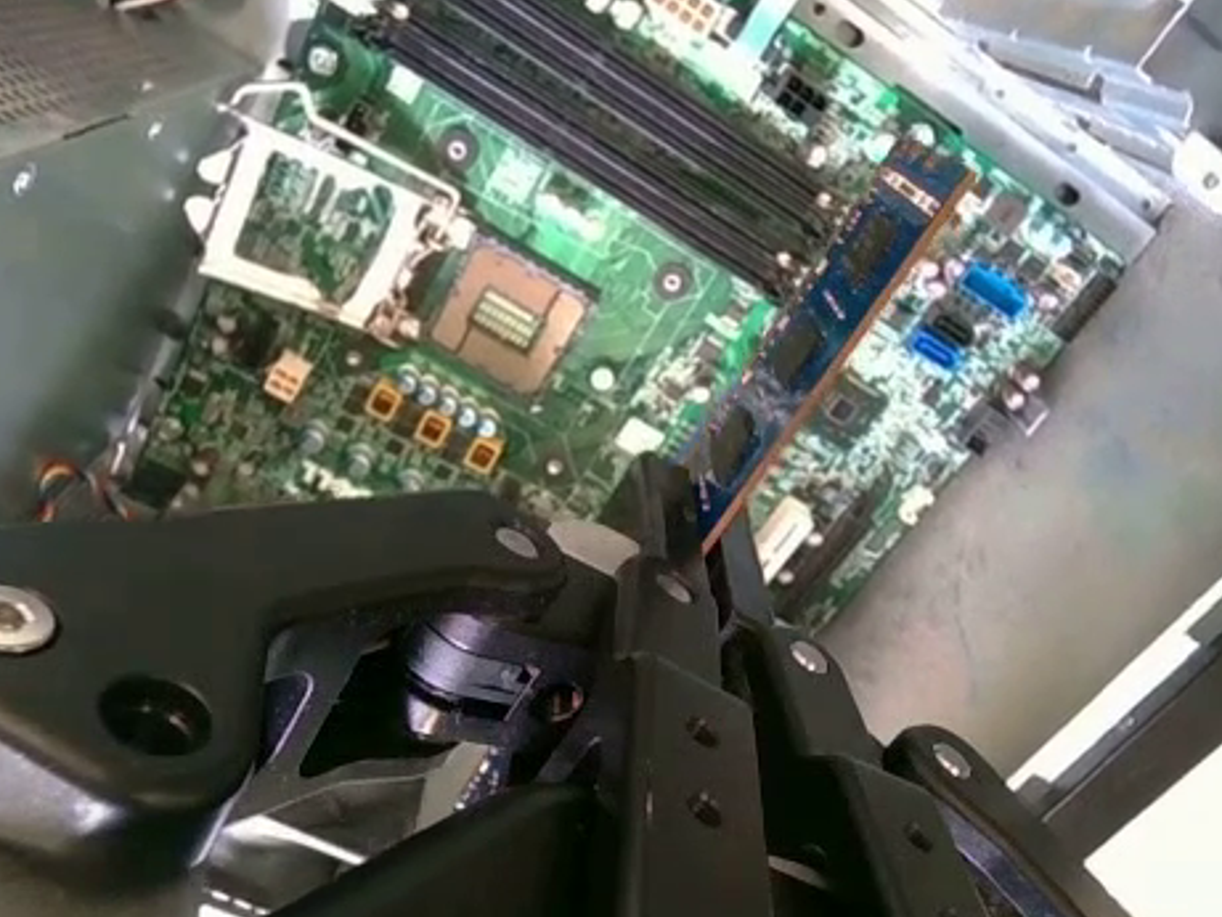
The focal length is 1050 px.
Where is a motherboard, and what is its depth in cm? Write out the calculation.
Location: (534, 218)
Edges: (213, 186), (1069, 333)
Apparent span = sqrt((1069 - 213)**2 + (333 - 186)**2) = 869 px
Real span ~ 26.2 cm
Distance = focal length * real span / apparent span = 1050 * 26.2 / 869 = 31.7 cm
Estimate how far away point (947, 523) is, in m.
0.359
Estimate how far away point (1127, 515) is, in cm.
28.3
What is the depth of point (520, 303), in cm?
33.0
